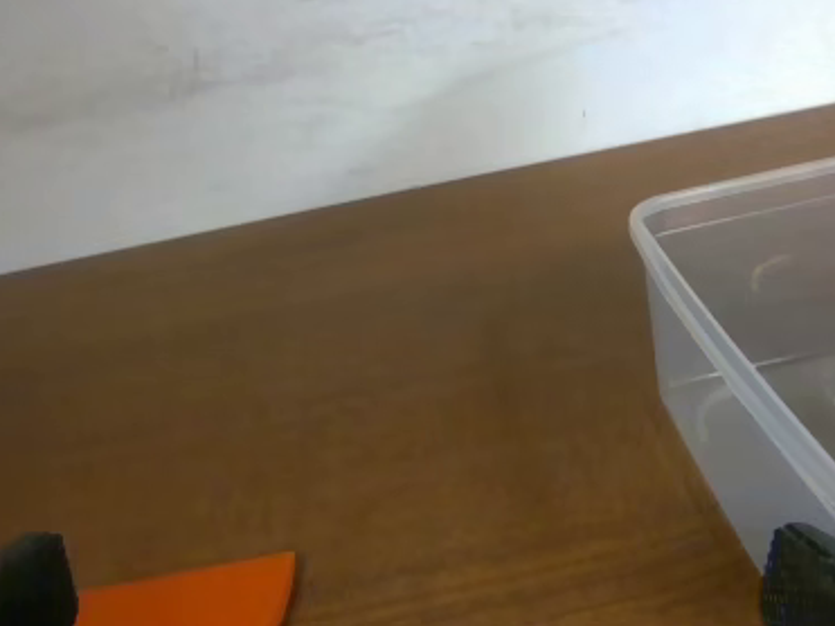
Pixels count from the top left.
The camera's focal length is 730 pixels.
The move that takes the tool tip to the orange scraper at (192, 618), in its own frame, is 3.6 inches left, 6.4 inches down and 5.2 inches forward.
